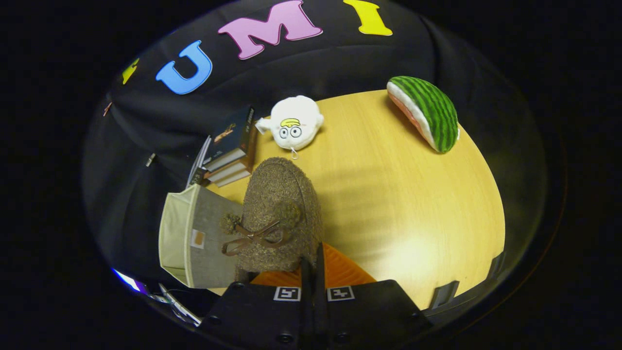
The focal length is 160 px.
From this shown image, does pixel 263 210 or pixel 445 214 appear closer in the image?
pixel 263 210

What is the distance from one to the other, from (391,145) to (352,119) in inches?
6.51

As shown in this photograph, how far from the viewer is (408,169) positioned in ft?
1.034

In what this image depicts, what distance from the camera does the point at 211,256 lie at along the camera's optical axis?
0.247m

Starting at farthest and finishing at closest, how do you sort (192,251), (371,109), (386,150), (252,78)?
1. (252,78)
2. (371,109)
3. (386,150)
4. (192,251)

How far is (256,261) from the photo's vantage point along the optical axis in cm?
10.2

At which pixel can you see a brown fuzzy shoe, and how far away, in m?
[280,213], 0.120 m

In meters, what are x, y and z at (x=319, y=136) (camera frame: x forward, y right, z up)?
(0.455, 0.012, 0.152)

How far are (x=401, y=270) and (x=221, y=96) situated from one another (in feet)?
3.106

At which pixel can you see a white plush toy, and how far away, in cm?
(295, 121), 38.7 cm

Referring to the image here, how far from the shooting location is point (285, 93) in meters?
0.603

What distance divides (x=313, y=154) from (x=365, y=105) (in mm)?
277

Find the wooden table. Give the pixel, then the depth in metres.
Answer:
[398,194], 0.299 metres

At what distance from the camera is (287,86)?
1.886 ft

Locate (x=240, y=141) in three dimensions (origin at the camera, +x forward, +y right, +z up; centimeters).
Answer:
(38.7, -20.2, 12.3)

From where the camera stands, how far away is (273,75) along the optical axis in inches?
20.19

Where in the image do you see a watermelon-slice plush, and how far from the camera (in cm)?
(427, 112), 24.1 cm

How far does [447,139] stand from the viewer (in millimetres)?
245

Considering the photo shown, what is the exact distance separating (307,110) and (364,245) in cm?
40.2

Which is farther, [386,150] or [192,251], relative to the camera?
[386,150]

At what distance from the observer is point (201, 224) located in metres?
0.255
